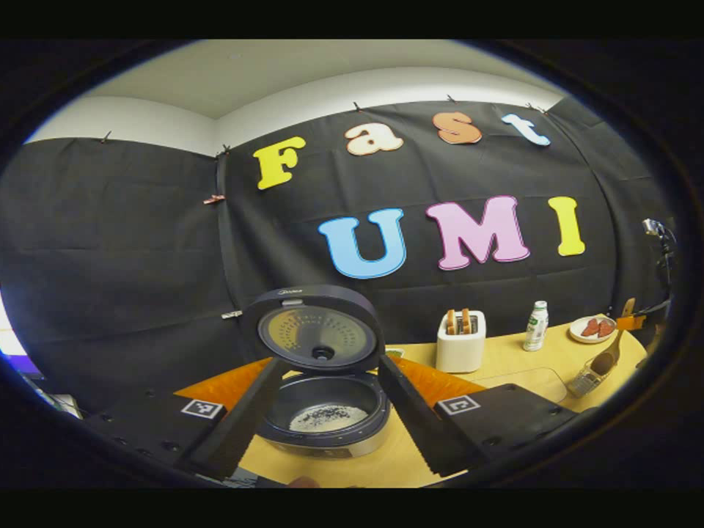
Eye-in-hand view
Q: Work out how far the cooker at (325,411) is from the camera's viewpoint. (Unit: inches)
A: 15.5 inches.
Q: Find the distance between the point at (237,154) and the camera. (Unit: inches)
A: 41.7 inches.
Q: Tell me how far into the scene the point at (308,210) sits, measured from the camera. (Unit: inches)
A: 37.1 inches.
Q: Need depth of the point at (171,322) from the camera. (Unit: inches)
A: 28.8 inches.
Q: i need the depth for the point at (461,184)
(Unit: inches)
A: 29.9 inches.
